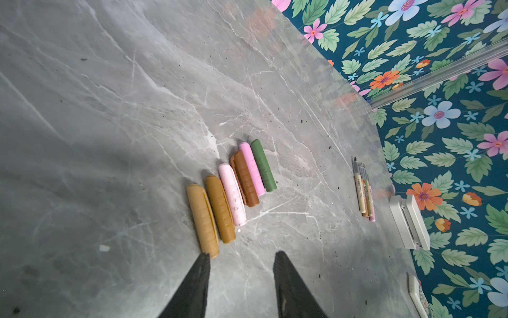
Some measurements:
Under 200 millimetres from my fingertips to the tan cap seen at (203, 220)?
yep
